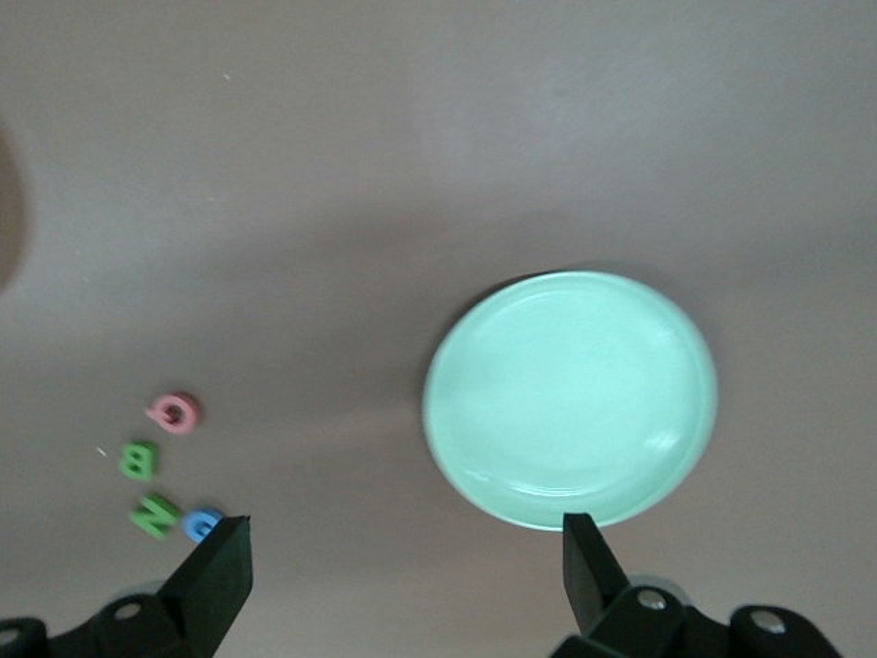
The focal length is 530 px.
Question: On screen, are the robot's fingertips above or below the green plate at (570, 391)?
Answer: Below.

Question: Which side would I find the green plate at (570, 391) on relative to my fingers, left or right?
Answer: Right.

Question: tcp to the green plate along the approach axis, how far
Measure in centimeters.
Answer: 22.7 centimeters.

